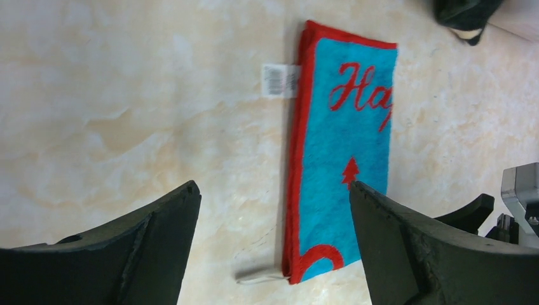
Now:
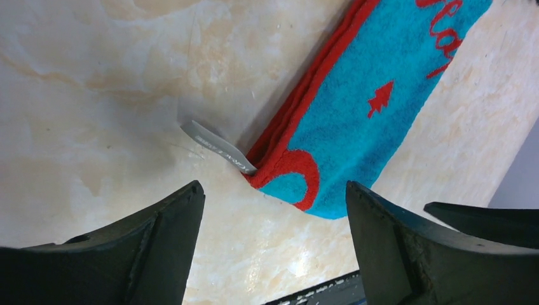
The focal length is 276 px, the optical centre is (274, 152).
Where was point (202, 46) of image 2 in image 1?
[158, 161]
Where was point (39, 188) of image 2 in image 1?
hidden
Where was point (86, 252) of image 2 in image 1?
on the gripper
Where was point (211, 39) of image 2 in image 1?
[163, 155]
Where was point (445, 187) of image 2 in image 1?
hidden
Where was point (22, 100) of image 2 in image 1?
[48, 221]
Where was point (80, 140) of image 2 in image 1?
hidden
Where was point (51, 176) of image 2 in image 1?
hidden
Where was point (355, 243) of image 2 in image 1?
on the gripper
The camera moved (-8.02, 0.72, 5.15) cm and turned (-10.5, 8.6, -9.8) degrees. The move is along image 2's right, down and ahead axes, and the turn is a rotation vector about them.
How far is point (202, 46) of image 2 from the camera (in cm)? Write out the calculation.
In image 1: (158, 161)
Lens distortion: small
Corrected for the turn = (158, 161) rotated by (10.5, -8.6, 9.8) degrees = (108, 83)
Parallax in x = 108 − 202 = -94 px
Pixels from centre = 108 − 274 = -166 px
Depth = (focal length × move right − pixels from centre × move ahead) ÷ parallax = (276 × (-8.02) − (-166) × 5.15) ÷ (-94) = (-2213.52 − (-854.9)) ÷ (-94) = -1358.62 ÷ (-94) = 14.5 cm
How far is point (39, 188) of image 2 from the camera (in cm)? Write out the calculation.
In image 1: hidden, so can't triangulate
Estimated depth ≈ 12.7 cm
